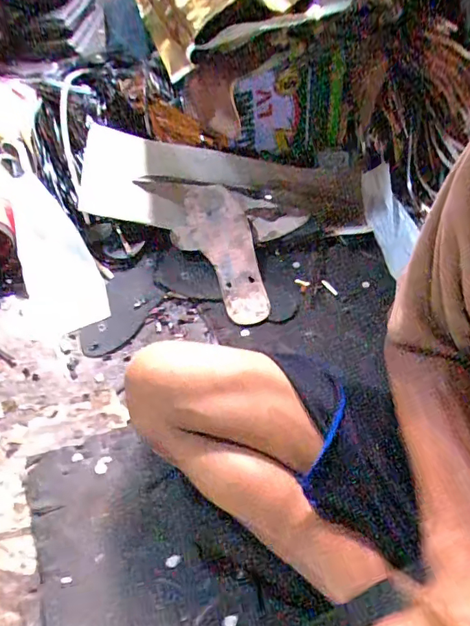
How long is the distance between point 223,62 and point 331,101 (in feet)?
0.762

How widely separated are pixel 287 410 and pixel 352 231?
416 millimetres

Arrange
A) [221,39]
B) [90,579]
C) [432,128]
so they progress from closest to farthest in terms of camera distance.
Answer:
1. [90,579]
2. [221,39]
3. [432,128]

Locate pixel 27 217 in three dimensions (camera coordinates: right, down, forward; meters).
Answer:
(-0.351, -0.162, 0.802)

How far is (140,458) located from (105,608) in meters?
0.160

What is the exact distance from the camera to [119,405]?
2.105 ft

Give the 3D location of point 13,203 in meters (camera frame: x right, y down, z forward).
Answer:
(-0.373, -0.185, 0.800)

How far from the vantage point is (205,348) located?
52.8 centimetres

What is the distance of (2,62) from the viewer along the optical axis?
1.155m

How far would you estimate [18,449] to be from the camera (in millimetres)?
620

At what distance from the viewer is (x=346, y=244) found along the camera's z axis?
77.2cm

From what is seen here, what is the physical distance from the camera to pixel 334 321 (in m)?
0.702

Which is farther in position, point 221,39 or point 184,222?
point 184,222

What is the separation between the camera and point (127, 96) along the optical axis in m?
0.858

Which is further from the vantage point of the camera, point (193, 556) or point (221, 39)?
point (221, 39)

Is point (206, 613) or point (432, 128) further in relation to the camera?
point (432, 128)

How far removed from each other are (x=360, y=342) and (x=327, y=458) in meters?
0.261

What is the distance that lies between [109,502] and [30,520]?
0.322ft

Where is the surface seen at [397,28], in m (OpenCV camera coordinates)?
(0.266, -0.466, 0.777)

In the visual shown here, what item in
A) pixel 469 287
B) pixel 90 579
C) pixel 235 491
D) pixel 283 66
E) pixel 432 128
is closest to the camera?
pixel 469 287

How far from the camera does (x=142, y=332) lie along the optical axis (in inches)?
28.48

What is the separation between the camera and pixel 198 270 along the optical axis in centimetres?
76.4

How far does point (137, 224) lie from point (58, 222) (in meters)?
0.145
